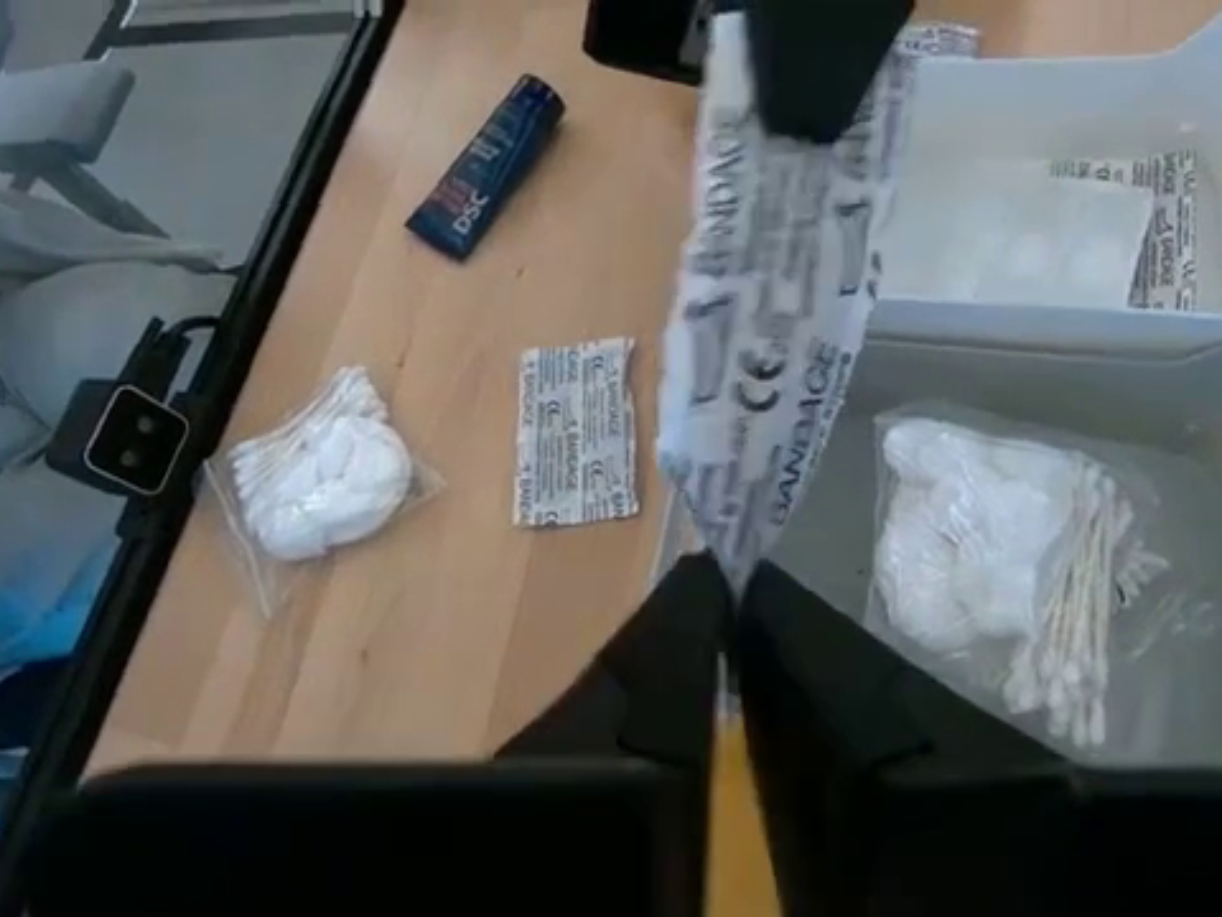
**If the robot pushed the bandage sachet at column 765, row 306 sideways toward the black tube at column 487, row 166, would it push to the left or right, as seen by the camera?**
left

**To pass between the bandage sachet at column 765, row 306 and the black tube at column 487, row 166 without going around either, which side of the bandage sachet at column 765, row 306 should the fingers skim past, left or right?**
left

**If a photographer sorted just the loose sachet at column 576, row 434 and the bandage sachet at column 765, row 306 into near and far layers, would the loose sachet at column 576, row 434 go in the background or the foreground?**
the background

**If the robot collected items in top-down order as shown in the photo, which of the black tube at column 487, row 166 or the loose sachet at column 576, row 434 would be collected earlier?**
the black tube

